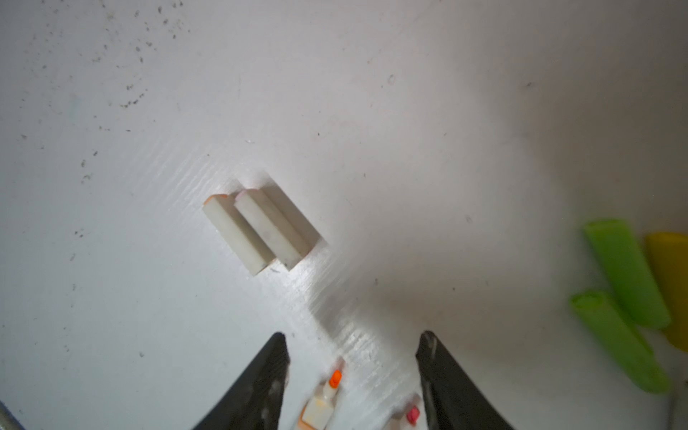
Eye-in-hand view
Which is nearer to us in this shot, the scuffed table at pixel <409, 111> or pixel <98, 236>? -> scuffed table at pixel <409, 111>
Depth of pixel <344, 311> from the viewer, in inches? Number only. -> 4.5
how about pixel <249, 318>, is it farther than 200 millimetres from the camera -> No
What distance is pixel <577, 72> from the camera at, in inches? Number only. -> 3.7
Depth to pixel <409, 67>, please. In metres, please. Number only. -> 0.100
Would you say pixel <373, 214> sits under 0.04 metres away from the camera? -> No
